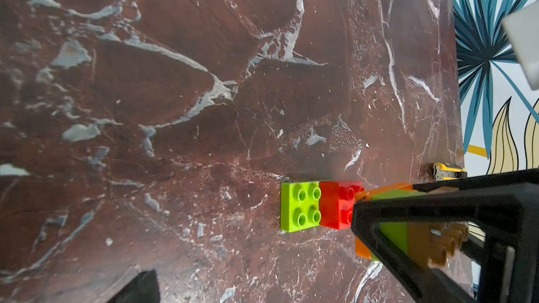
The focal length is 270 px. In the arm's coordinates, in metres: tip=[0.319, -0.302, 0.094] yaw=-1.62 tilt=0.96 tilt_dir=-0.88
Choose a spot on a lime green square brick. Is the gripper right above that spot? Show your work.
Lime green square brick: at (302, 214)
Going straight down, the gripper lands at: (186, 238)
Error right in the picture: about 0.077 m
Error up in the picture: about 0.004 m
Picture right, in the arm's axes = (cos(yaw), sin(yaw)) = (cos(-1.62), sin(-1.62)) = (-0.049, -0.999)
Picture up, in the arm's axes = (-sin(yaw), cos(yaw)) = (0.999, -0.049)
Move = error right * picture right + error up * picture up = 0.077 * (-0.049, -0.999) + 0.004 * (0.999, -0.049) = (0.000, -0.077) m
Goal = tip + move = (0.319, -0.302) + (0.000, -0.077) = (0.319, -0.379) m
Distance to move = sqrt(0.000^2 + (-0.077)^2) = 0.077 m
Lined up (within 0.02 m)? 0.077 >= 0.02, so no
